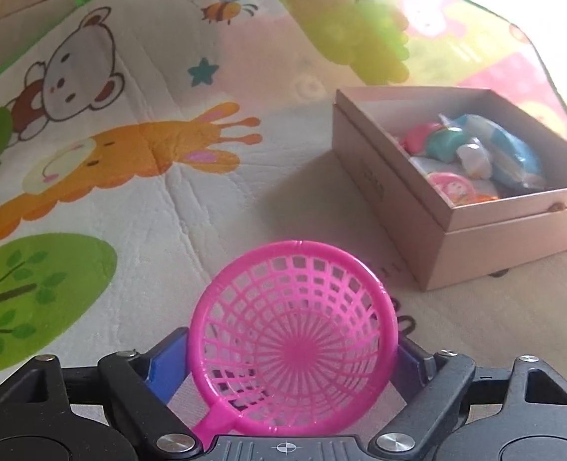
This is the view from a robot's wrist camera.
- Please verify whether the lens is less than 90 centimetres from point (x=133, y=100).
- Yes.
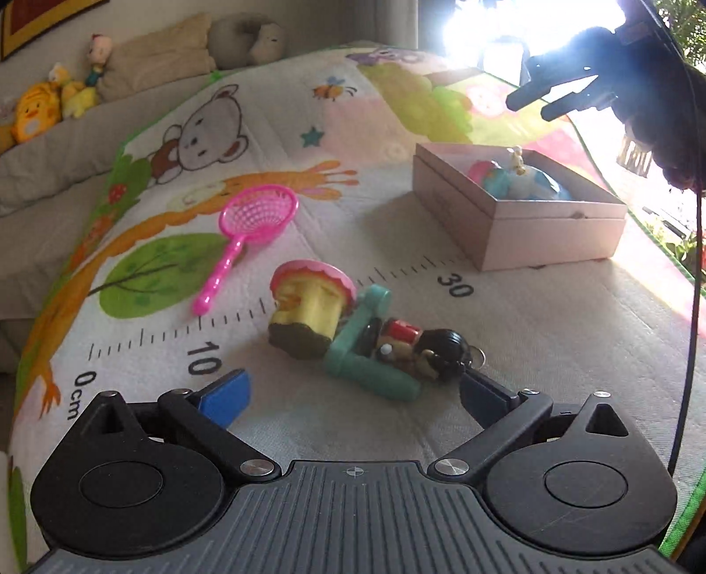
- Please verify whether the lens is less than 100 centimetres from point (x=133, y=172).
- Yes.
